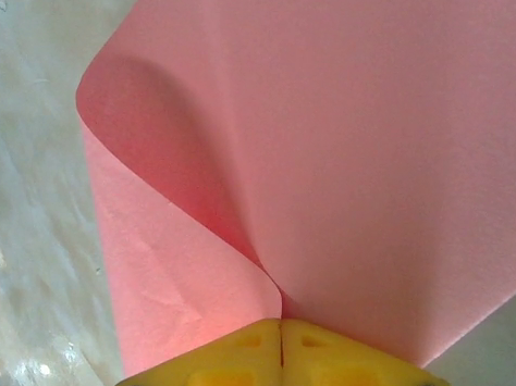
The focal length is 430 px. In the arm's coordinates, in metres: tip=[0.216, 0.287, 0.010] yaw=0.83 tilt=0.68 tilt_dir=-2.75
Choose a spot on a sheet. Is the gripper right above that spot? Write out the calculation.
Sheet: at (387, 133)
Where the gripper would land: (284, 339)
Gap right in the image ≈ 0.022 m
Gap up in the image ≈ 0.047 m
Image right, in the arm's axes = (cos(yaw), sin(yaw)) = (cos(0.83), sin(0.83)) = (0.675, 0.738)
Image up, in the arm's axes = (-sin(yaw), cos(yaw)) = (-0.738, 0.675)
Move = gap right × image right + gap up × image up = 0.022 × (0.675, 0.738) + 0.047 × (-0.738, 0.675) = (-0.020, 0.048) m
Goal = tip + move = (0.216, 0.287) + (-0.020, 0.048) = (0.196, 0.335) m
Length of the move = √((-0.020)² + 0.048²) = 0.052 m
Lined up (within 0.02 m)? 0.052 ≥ 0.02, so no
